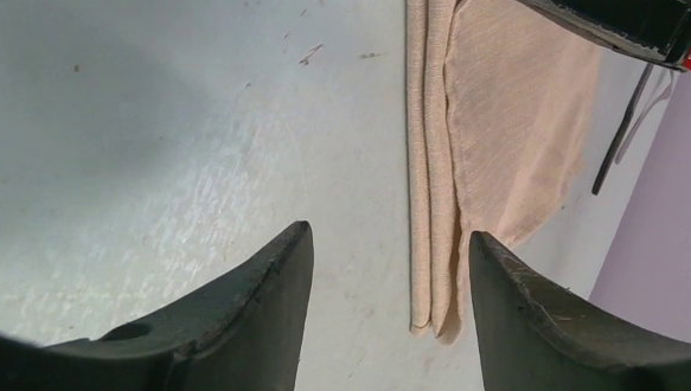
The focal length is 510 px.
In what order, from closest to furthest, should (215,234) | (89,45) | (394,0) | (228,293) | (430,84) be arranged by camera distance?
(228,293), (89,45), (215,234), (394,0), (430,84)

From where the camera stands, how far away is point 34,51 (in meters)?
0.117

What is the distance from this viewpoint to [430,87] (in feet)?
0.744

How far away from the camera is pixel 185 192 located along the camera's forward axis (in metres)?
0.158

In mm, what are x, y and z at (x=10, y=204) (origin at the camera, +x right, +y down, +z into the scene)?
(-77, 2, 125)

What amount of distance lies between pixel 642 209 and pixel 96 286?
2.821 feet

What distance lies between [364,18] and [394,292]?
0.498 ft

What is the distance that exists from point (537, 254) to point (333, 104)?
1.124ft

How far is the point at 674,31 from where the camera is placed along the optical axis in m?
0.193

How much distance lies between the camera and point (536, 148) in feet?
1.181

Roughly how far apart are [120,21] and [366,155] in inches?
4.48

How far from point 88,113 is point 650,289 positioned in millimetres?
868

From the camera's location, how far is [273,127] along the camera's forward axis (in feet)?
0.572

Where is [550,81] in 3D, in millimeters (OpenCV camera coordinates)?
(141, -79, 336)

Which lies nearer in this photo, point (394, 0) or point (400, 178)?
point (394, 0)

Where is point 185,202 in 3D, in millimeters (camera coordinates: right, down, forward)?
(-48, 2, 160)

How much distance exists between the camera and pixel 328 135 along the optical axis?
0.197 m

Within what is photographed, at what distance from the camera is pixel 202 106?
152 mm

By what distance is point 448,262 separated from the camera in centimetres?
28.9

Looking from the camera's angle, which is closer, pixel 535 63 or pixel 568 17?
pixel 568 17

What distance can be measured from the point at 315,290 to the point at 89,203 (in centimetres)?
11.0

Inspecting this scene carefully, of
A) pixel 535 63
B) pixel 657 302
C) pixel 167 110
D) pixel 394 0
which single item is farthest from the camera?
pixel 657 302

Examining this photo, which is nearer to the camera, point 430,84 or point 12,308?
point 12,308
